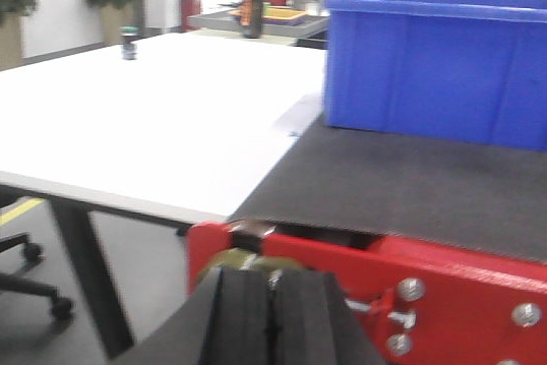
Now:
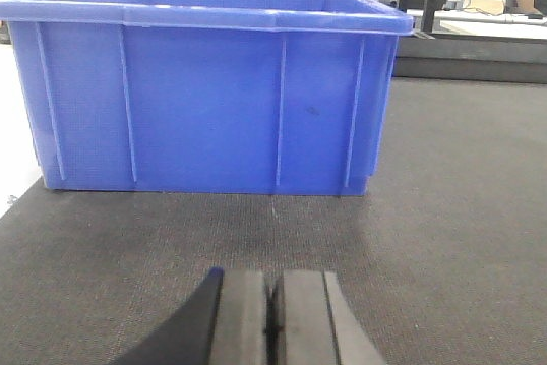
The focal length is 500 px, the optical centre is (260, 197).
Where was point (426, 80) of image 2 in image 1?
out of view
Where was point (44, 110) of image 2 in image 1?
[342, 70]
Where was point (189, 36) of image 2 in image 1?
[452, 24]
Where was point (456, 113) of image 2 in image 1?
out of view
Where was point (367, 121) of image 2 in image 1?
out of view
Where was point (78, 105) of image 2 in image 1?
[365, 68]
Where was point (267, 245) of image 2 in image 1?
[489, 170]
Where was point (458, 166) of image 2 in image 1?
out of view
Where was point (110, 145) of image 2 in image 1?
[378, 97]
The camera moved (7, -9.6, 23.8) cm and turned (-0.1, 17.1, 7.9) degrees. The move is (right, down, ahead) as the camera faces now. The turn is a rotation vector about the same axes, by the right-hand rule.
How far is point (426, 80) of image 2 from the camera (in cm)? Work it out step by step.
In image 1: out of view, so can't triangulate
Depth by eye ~ 101.9 cm
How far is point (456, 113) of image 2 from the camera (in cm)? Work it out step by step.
In image 1: out of view, so can't triangulate
Depth by eye ~ 81.0 cm
